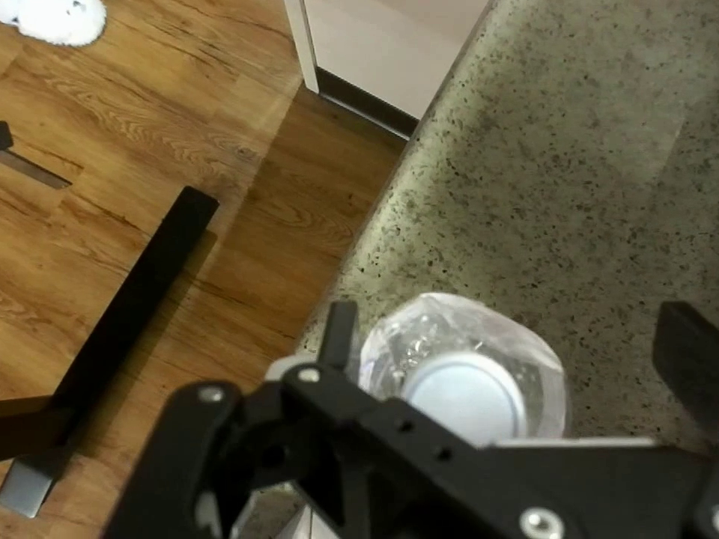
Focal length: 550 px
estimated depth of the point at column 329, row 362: 4.9 inches
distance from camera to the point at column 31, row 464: 42.2 inches
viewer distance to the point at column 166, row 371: 45.5 inches
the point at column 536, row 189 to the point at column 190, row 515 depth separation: 9.8 inches
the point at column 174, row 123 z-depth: 49.2 inches
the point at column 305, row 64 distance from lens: 45.4 inches
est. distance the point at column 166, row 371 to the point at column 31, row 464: 10.8 inches
